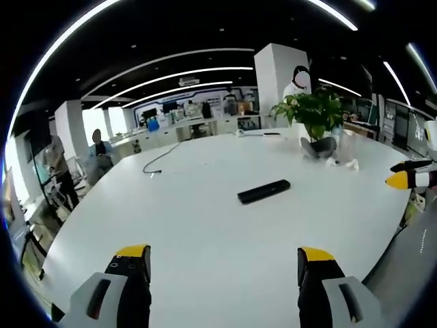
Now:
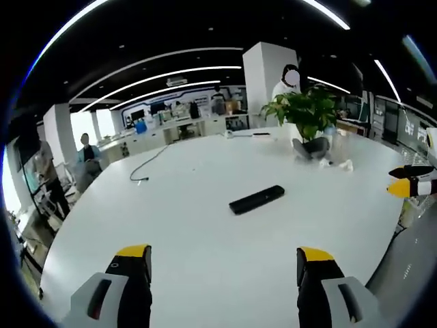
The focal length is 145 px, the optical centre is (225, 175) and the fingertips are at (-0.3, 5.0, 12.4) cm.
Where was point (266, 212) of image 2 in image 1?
[272, 204]
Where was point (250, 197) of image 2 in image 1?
[258, 188]
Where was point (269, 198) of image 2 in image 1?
[275, 190]
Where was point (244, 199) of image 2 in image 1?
[251, 190]
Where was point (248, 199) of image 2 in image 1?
[255, 191]
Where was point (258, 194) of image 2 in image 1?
[265, 186]
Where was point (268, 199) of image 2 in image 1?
[274, 191]
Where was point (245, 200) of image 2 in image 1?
[252, 191]
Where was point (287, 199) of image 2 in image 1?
[292, 193]
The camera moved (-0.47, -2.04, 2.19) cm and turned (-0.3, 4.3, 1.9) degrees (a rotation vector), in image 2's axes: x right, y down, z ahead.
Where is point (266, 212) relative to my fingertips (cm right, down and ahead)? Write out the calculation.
Same point in image 1: (272, 204)
Lens distortion: small
Corrected for the turn = (272, 204) rotated by (0.3, -4.3, -1.9) degrees = (261, 201)
Disparity in y = 201 - 212 = -11 px
Pixels from centre = 201 - 175 = 26 px
Depth = (focal length * move down - pixels from centre * move ahead) / disparity = (145 * (-2.04) - 26 * 2.19) / (-11) = (-295.8 - 56.94) / (-11) = -352.74 / (-11) = 32.1 cm
Right of the camera ≈ 9.5 cm
Down from the camera ≈ 8.5 cm
Offset = (right, down, depth) - fingertips = (9.5, 8.5, 32.1) - (-0.3, 5.0, 12.4) = (9.8, 3.5, 19.7) cm
Between the fingers? no
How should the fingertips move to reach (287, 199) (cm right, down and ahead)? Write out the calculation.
Same point in image 1: (292, 193)
Lens distortion: small
Corrected for the turn = (292, 193) rotated by (0.3, -4.3, -1.9) degrees = (280, 190)
Disparity in y = 190 - 199 = -9 px, too small to triangulate
Depth ≈ 34.2 cm
Right of the camera ≈ 15.6 cm
Down from the camera ≈ 6.0 cm
Offset = (right, down, depth) - fingertips = (15.6, 6.0, 34.2) - (-0.3, 5.0, 12.4) = (15.9, 1.0, 21.8) cm
Between the fingers? no
